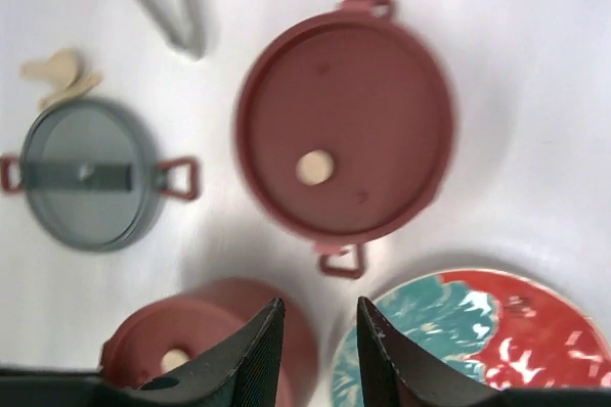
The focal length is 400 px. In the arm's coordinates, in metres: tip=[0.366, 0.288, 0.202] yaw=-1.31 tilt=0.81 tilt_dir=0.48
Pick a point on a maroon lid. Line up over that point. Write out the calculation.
Maroon lid: pixel (344, 116)
Where the gripper would land: (371, 252)
Gap right in the picture ~ -0.012 m
Gap up in the picture ~ 0.096 m
Picture right, in the arm's axes = (cos(yaw), sin(yaw)) = (cos(-1.31), sin(-1.31)) = (0.258, -0.966)
Picture up, in the arm's axes = (-sin(yaw), cos(yaw)) = (0.966, 0.258)
Move = gap right * picture right + gap up * picture up = -0.012 * (0.258, -0.966) + 0.096 * (0.966, 0.258) = (0.090, 0.036) m
Goal = tip + move = (0.366, 0.288) + (0.090, 0.036) = (0.456, 0.324) m
Length of the move = sqrt(0.090**2 + 0.036**2) = 0.097 m
Lined up already (within 0.02 m)? 0.097 >= 0.02, so no
